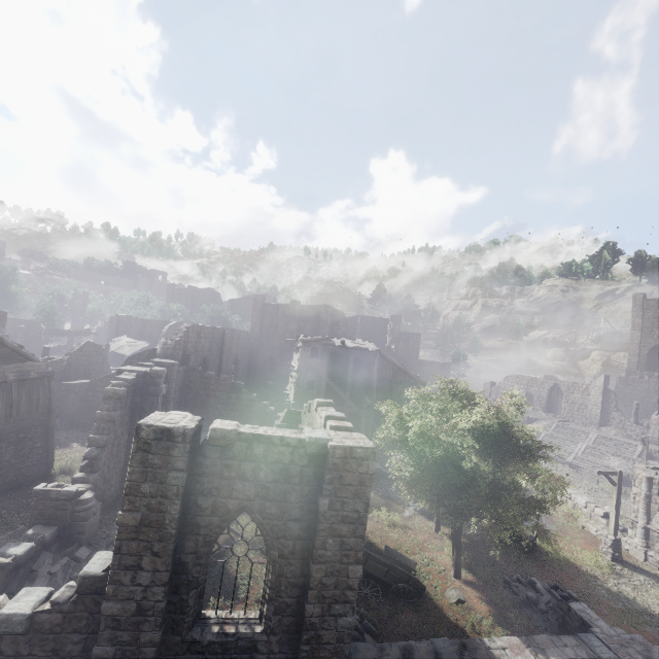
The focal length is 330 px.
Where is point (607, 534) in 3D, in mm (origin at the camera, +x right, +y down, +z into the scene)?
(15462, 11446, 18359)

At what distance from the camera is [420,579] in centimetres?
1401

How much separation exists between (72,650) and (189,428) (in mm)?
5675

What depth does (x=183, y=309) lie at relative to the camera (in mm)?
62625

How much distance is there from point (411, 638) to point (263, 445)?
27.9 feet

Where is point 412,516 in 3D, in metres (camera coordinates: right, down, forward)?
(4.92, 11.10, 19.56)

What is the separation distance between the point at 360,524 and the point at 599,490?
29950 mm

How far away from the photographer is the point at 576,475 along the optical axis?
30125mm

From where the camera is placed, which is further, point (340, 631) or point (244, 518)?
point (244, 518)

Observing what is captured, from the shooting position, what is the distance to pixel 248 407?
88.9ft

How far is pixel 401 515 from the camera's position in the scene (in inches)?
728

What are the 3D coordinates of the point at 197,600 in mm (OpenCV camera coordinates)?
(-3316, 6800, 8258)

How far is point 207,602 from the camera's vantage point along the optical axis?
10977 mm

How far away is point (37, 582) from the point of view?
10016mm

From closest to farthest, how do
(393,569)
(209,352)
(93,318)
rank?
(393,569) < (209,352) < (93,318)

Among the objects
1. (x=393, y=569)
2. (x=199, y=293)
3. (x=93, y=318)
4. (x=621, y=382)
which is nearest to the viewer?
(x=393, y=569)

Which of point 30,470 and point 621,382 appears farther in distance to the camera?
point 621,382

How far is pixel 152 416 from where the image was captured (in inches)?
334

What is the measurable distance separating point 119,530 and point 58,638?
2.87 metres

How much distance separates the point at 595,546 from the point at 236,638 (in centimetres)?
2150

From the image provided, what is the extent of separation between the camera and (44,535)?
436 inches

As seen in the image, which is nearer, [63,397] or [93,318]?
[63,397]

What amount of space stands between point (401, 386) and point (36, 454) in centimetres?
2662
